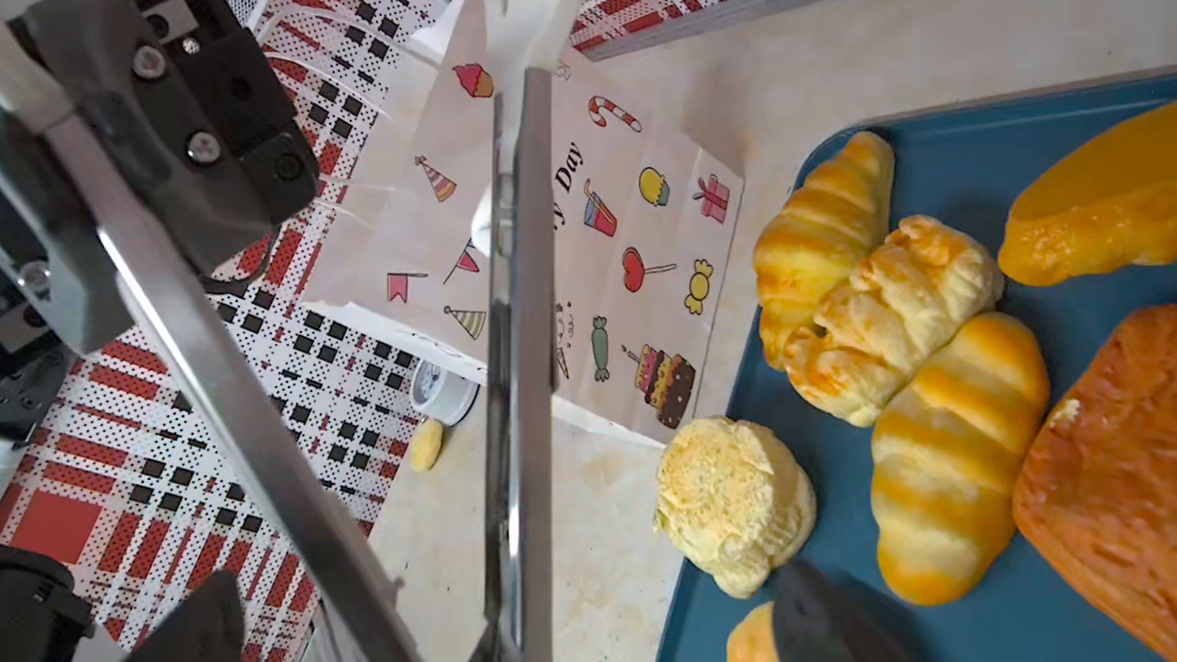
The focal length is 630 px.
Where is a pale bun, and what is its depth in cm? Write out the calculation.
Pixel: (737, 504)
Edge pixels: (680, 550), (784, 445)
Span in the image = √((784 - 680)² + (550 - 445)²) = 148 px
Physical span ≈ 8.2 cm
Depth = focal length · physical span / span in the image = 630 · 8.2 / 148 = 34.9 cm
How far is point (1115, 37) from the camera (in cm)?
33.5
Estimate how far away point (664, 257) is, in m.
0.466
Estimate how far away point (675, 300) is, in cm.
46.9
